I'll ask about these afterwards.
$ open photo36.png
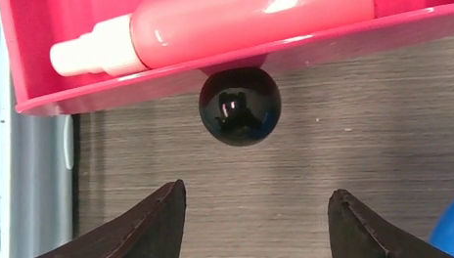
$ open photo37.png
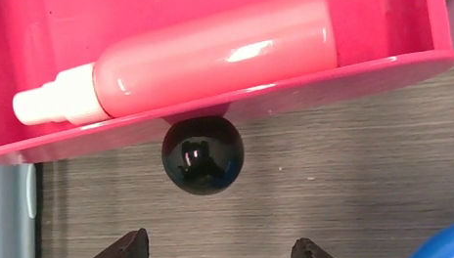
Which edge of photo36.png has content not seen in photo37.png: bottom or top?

Bottom.

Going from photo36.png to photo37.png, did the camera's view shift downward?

No.

